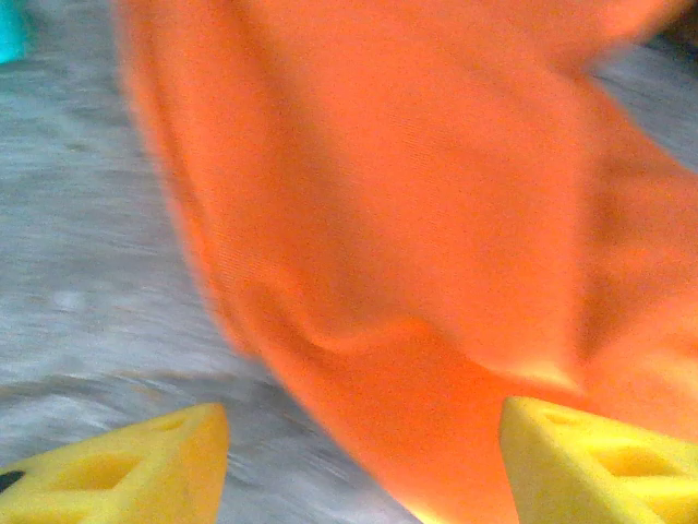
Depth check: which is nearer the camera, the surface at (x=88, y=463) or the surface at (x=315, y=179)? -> the surface at (x=88, y=463)
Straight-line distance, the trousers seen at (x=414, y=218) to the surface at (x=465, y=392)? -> 3.8 inches
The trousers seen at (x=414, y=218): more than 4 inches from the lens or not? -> yes
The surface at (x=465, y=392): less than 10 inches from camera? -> yes
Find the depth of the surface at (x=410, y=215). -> 7.4 inches
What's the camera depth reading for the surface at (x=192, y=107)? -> 8.2 inches
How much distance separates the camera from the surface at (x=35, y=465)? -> 2.6 inches
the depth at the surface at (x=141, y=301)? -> 8.5 inches
